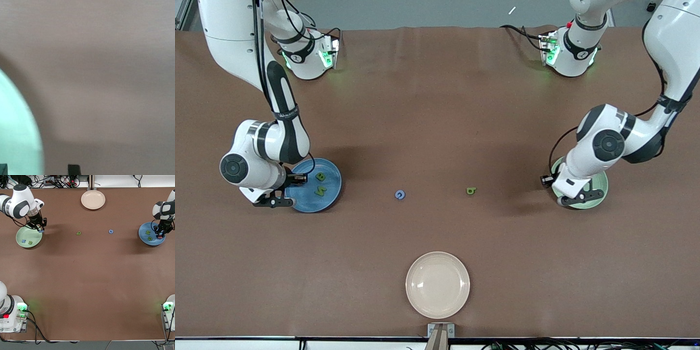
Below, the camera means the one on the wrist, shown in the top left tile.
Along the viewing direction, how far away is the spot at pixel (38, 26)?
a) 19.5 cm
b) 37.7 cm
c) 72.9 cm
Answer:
a) 19.5 cm
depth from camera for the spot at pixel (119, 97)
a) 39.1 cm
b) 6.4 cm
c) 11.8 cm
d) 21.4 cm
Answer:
d) 21.4 cm
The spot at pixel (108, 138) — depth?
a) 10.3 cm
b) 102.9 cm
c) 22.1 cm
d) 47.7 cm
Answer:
c) 22.1 cm
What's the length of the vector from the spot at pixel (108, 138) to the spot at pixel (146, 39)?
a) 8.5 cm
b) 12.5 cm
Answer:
a) 8.5 cm
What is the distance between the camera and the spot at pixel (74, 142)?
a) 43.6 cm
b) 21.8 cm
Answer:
b) 21.8 cm
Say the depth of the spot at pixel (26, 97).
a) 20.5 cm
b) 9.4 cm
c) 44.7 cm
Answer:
a) 20.5 cm
